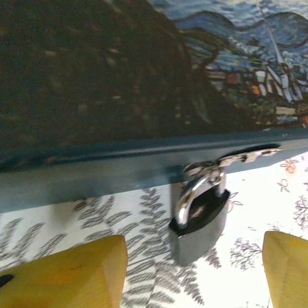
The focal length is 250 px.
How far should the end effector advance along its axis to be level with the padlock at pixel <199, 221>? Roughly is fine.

1 centimetre

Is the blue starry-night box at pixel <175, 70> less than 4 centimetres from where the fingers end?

no

